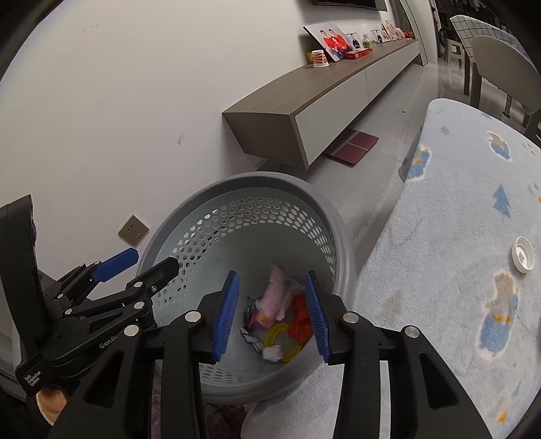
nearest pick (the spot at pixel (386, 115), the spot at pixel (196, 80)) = the spot at pixel (196, 80)
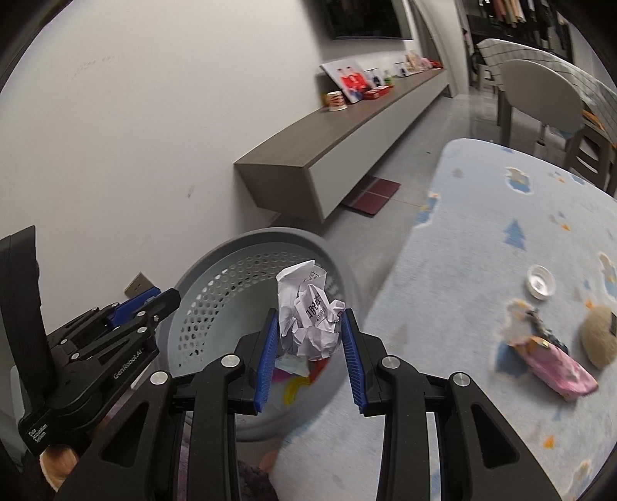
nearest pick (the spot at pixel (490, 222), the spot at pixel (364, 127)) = the spot at pixel (490, 222)
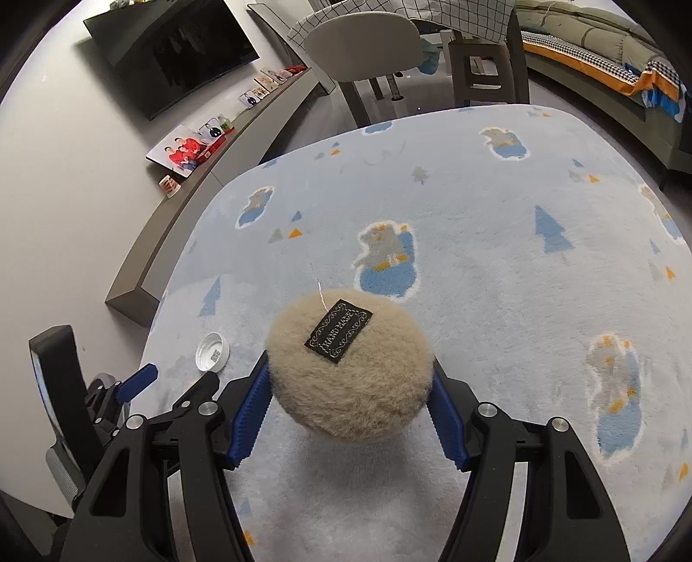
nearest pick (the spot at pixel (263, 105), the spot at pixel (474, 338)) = the spot at pixel (474, 338)
